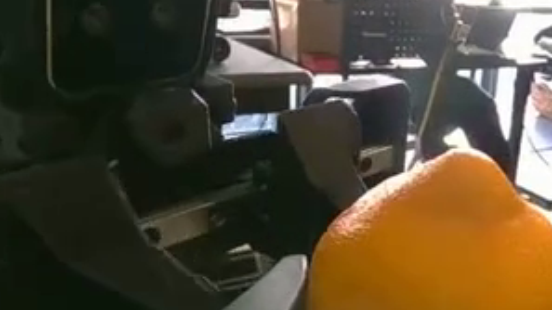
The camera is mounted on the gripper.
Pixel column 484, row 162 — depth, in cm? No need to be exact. 9
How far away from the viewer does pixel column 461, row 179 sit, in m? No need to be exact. 0.08
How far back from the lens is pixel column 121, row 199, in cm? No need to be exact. 14
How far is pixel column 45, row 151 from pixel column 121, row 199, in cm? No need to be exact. 3
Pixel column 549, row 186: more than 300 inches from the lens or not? No
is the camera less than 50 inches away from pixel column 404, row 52 No
